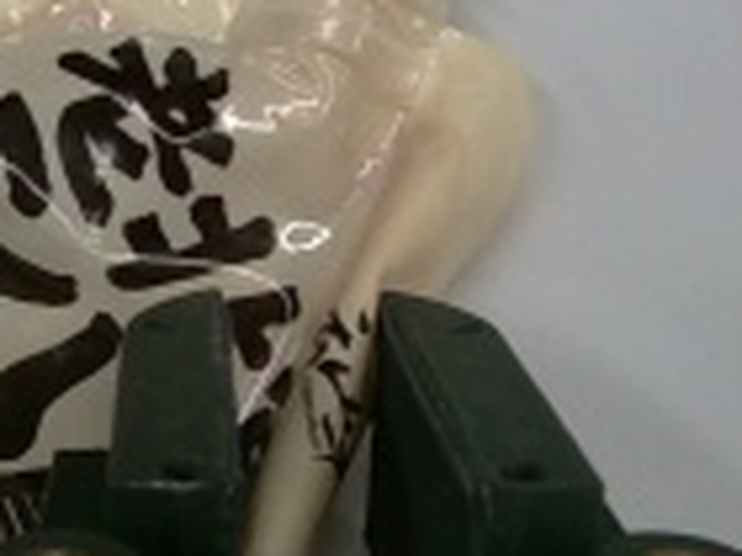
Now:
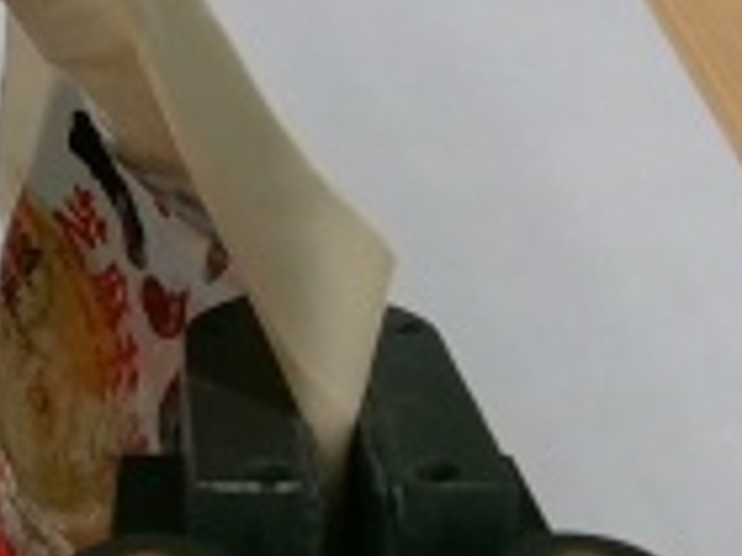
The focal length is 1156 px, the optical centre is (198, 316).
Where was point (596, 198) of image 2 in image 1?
out of view
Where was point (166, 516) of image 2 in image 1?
on the gripper
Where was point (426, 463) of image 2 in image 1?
on the gripper
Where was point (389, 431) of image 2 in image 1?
on the gripper
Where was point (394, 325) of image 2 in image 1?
on the gripper
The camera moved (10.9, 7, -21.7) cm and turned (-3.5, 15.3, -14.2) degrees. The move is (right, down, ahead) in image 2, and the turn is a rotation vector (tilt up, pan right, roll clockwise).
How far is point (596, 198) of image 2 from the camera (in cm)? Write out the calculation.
Same point in image 1: out of view, so can't triangulate
Depth: about 40.8 cm
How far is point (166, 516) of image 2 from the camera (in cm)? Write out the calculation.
Same point in image 1: it moves with the camera, so can't triangulate
Depth: about 8.6 cm
